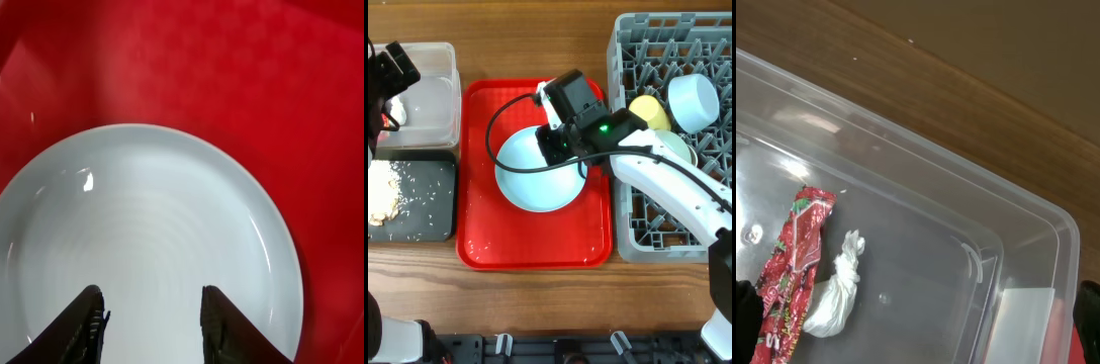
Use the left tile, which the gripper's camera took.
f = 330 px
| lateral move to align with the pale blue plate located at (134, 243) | Left by 1.1 cm. |
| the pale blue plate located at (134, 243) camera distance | 20.1 cm. |
